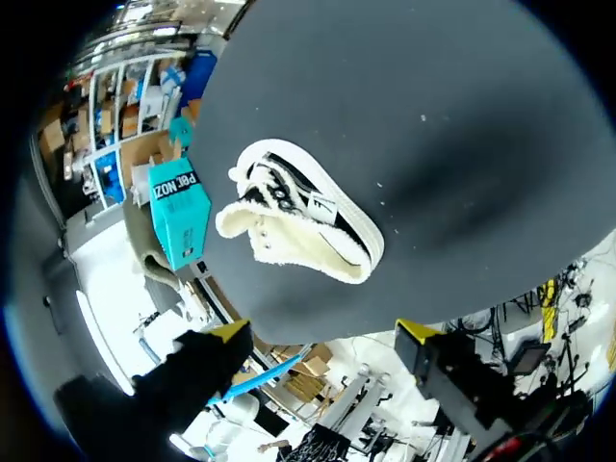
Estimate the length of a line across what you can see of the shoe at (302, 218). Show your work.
True size ≈ 13.4 cm
Endpoints: (272, 263), (330, 178)
Size in the image = sqrt((330 - 272)^2 + (263 - 178)^2) = 103 px
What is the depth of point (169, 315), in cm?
243.4
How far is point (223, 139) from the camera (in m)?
0.362
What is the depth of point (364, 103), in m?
0.189
